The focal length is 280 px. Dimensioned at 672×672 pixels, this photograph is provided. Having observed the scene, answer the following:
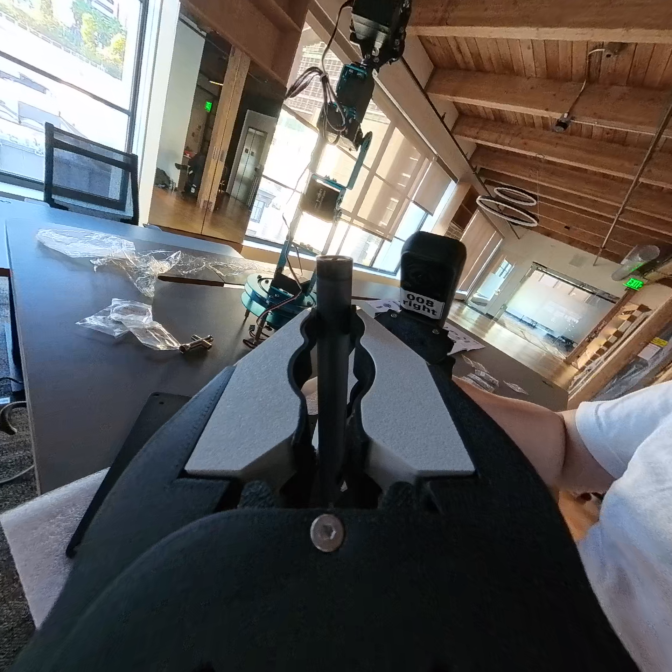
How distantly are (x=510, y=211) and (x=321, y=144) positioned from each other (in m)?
5.250

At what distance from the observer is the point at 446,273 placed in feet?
0.672

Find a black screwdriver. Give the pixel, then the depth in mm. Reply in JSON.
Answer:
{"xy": [330, 363], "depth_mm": 140}

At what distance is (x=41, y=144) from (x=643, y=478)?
3828 mm

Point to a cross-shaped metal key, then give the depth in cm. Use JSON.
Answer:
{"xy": [196, 345], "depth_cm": 33.6}

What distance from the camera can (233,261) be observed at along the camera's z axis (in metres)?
0.656

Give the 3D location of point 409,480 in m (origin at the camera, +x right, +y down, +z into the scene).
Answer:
(0.016, 0.032, 0.063)

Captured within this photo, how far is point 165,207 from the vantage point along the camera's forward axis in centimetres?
259.3

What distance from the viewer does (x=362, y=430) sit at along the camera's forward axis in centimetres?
7.3

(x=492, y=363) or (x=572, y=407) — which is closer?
(x=492, y=363)

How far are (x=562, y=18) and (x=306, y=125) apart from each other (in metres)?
2.508

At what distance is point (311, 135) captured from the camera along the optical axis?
3.709m

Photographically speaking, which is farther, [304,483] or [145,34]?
[145,34]

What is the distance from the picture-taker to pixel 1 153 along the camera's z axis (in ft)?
7.323

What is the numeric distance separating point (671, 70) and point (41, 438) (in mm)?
4635

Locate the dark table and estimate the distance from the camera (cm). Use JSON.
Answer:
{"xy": [90, 382], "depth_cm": 24.2}

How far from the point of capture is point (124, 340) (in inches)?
11.83

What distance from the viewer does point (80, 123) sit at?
2.417 metres

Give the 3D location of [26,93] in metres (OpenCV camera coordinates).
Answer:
(-2.368, -1.856, 2.159)

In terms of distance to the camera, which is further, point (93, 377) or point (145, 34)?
point (145, 34)
